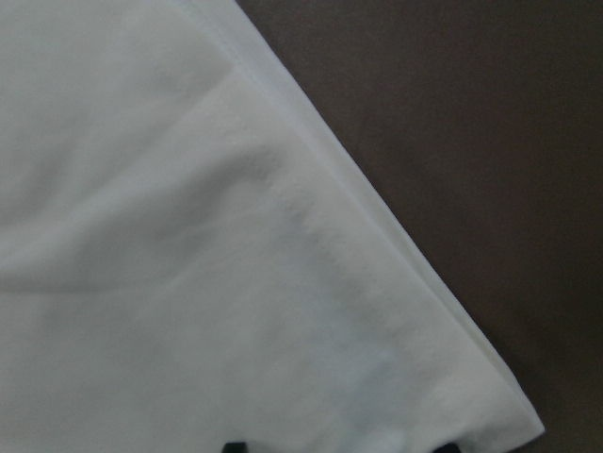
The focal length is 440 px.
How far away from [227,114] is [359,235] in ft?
0.20

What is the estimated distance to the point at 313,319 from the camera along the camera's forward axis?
148 millimetres

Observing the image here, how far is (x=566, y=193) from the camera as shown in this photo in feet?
0.49

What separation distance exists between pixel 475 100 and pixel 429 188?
1.38 inches

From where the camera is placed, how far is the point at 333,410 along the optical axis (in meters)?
0.15

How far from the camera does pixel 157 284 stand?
0.506 feet

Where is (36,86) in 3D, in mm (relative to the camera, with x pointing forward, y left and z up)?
(159, 97, 51)

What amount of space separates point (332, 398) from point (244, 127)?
0.319ft

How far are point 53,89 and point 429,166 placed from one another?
0.14 meters

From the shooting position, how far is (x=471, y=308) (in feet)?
0.48

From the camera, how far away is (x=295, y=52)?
156 millimetres

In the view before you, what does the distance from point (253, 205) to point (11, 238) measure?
0.283 feet

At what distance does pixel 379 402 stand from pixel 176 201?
9.7cm

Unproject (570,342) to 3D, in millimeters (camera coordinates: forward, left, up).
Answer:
(145, -89, -39)

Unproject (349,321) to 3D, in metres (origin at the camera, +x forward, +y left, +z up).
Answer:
(0.147, -0.016, -0.032)

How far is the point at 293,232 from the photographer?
153 millimetres

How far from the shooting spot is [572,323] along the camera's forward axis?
0.478ft

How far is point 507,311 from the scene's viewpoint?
147 mm
